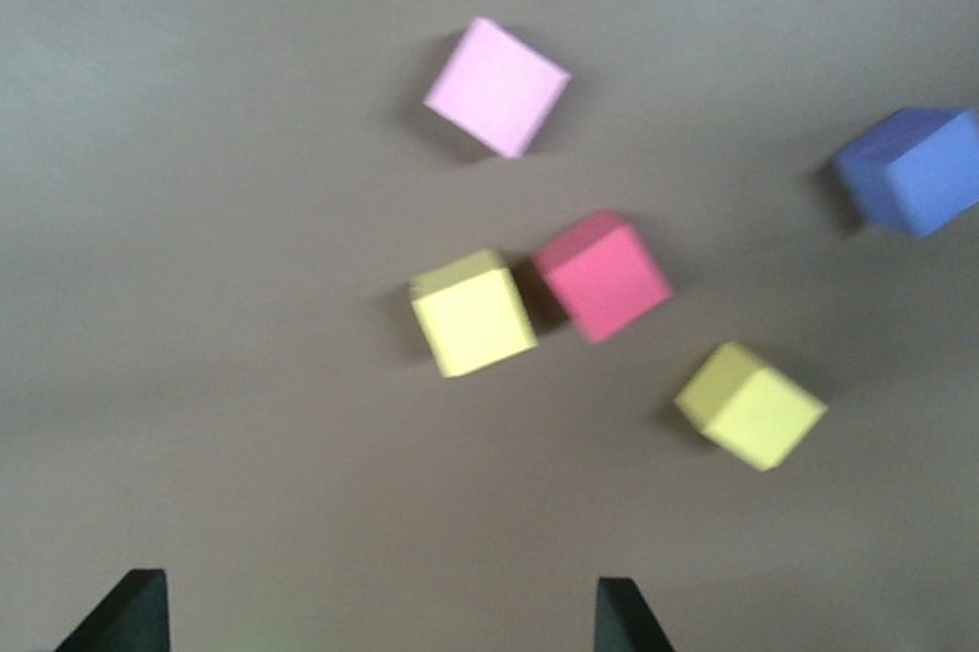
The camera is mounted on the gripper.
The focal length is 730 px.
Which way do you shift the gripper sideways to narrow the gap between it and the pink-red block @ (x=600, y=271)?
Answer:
right
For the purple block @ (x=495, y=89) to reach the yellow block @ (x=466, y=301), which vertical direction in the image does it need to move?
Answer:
down
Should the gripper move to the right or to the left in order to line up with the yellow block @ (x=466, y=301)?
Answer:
right
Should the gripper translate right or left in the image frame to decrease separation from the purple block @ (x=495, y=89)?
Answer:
right
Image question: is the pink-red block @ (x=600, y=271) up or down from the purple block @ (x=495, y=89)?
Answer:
down
